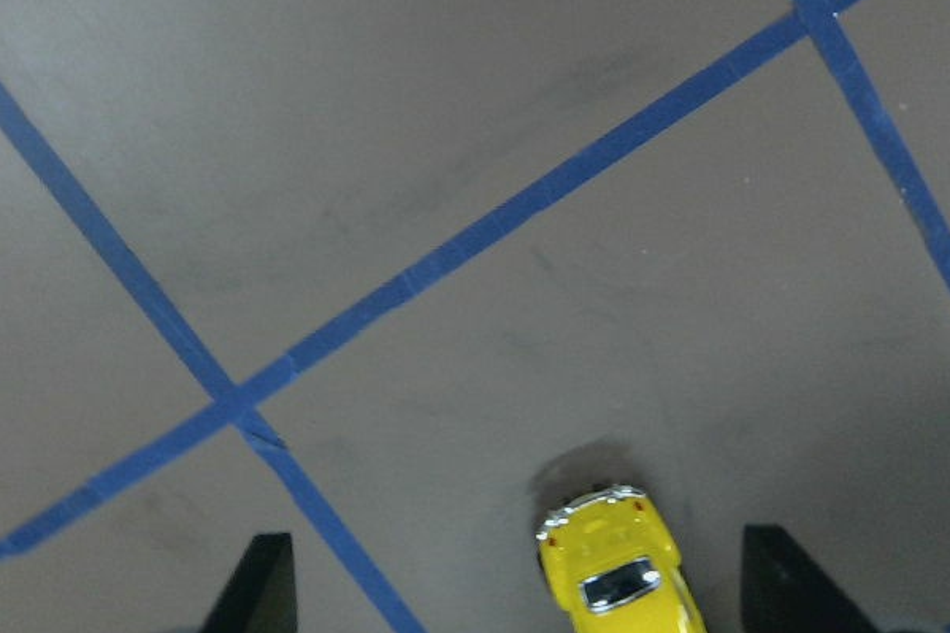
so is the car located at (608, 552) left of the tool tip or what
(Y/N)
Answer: N
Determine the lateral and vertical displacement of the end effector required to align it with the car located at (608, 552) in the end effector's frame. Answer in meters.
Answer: right by 0.039 meters, down by 0.046 meters
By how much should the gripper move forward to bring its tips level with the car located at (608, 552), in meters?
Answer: 0.088 meters
